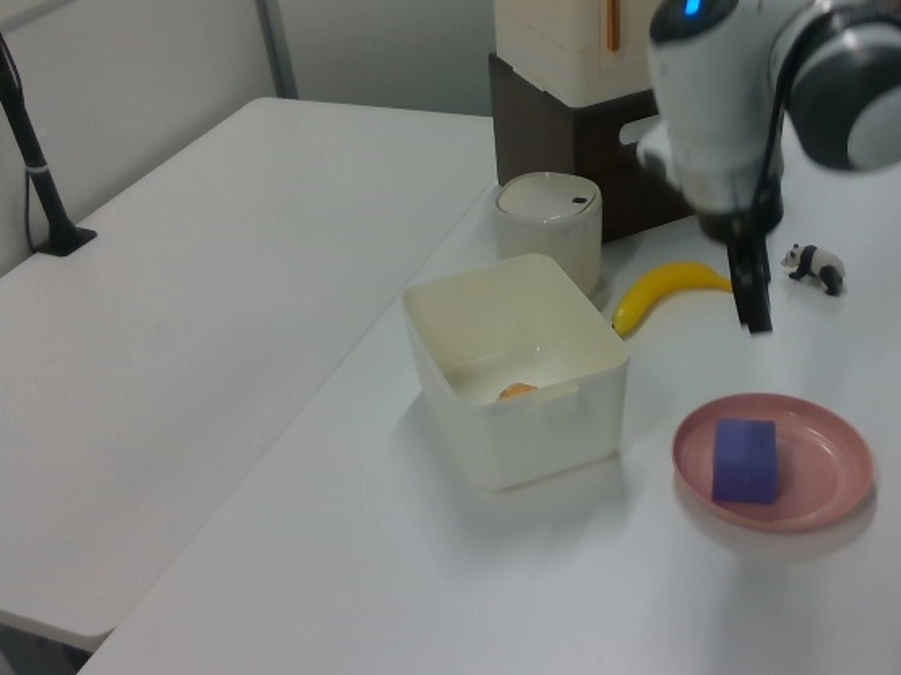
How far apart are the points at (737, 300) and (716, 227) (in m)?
0.069
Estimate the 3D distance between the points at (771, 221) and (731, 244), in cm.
3.9
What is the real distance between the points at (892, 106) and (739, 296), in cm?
24.6
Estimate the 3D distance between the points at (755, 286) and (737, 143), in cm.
14.3
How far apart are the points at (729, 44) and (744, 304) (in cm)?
25.3
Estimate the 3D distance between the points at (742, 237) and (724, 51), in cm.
19.6
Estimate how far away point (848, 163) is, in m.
0.693
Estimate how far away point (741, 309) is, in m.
0.880
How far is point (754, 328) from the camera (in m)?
0.925
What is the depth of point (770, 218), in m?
0.848
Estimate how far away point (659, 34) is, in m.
0.716
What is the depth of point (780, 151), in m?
0.809
